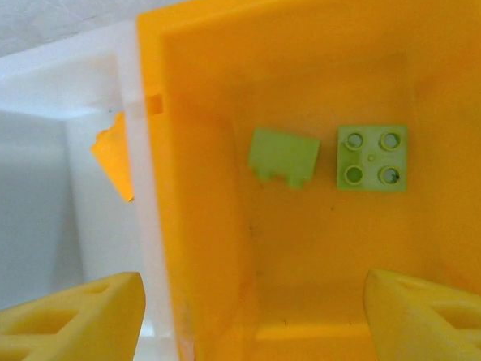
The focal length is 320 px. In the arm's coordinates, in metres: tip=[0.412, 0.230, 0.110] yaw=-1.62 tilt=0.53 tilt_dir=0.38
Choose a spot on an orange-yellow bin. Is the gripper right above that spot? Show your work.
Orange-yellow bin: at (304, 53)
Where the gripper would land: (289, 232)
Offset right in the image: about 0.013 m
Offset up in the image: about 0.087 m
Image right, in the arm's axes = (cos(yaw), sin(yaw)) = (cos(-1.62), sin(-1.62)) = (-0.049, -0.999)
Image up, in the arm's axes = (-sin(yaw), cos(yaw)) = (0.999, -0.049)
Move = offset right * image right + offset up * image up = 0.013 * (-0.049, -0.999) + 0.087 * (0.999, -0.049) = (0.086, -0.017) m
New position = tip + move = (0.412, 0.230) + (0.086, -0.017) = (0.498, 0.213) m
Length of the move = sqrt(0.086^2 + (-0.017)^2) = 0.088 m
Lined up (within 0.02 m)? 0.088 >= 0.02, so no
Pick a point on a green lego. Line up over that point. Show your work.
Green lego: at (371, 150)
Where the gripper would land: (289, 232)
Offset right in the image: about 0.041 m
Offset up in the image: about 0.043 m
Image right, in the arm's axes = (cos(yaw), sin(yaw)) = (cos(-1.62), sin(-1.62)) = (-0.049, -0.999)
Image up, in the arm's axes = (-sin(yaw), cos(yaw)) = (0.999, -0.049)
Move = offset right * image right + offset up * image up = 0.041 * (-0.049, -0.999) + 0.043 * (0.999, -0.049) = (0.041, -0.043) m
New position = tip + move = (0.412, 0.230) + (0.041, -0.043) = (0.453, 0.187) m
Length of the move = sqrt(0.041^2 + (-0.043)^2) = 0.059 m
Already lined up (within 0.02 m)? 0.059 >= 0.02, so no
